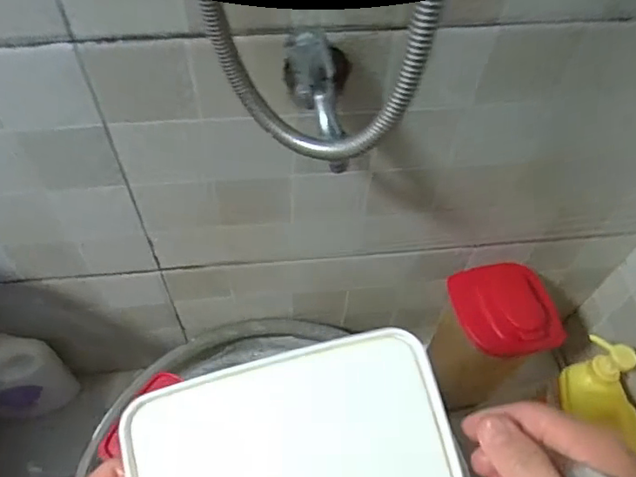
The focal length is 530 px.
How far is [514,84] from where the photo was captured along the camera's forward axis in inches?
17.84

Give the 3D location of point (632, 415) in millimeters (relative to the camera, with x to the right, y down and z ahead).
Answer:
(348, 195, 594)

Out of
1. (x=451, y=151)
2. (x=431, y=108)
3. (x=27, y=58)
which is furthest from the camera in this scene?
(x=451, y=151)

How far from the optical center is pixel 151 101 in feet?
1.336

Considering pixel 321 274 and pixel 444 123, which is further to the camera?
pixel 321 274

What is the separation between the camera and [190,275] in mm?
638

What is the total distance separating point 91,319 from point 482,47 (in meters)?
0.569

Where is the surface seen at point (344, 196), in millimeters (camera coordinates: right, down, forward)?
(26, -43, 534)

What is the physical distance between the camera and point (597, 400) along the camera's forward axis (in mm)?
630

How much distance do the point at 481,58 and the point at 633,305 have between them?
470 mm

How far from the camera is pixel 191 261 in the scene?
601mm

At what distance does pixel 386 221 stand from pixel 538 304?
0.196 m

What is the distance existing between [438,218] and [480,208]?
0.155ft

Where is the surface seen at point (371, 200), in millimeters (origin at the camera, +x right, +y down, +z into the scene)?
(55, -39, 549)

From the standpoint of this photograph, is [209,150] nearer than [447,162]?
Yes

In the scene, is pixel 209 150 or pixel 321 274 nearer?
pixel 209 150

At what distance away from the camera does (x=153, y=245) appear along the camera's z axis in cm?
56.0

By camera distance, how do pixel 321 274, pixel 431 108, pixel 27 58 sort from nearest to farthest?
pixel 27 58, pixel 431 108, pixel 321 274

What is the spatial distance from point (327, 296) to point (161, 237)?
255mm

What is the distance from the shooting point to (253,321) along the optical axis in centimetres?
71.9

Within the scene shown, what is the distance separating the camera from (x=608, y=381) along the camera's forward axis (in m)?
0.647

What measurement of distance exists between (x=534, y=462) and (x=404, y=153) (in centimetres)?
28.7

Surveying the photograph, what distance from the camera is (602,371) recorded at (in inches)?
25.71
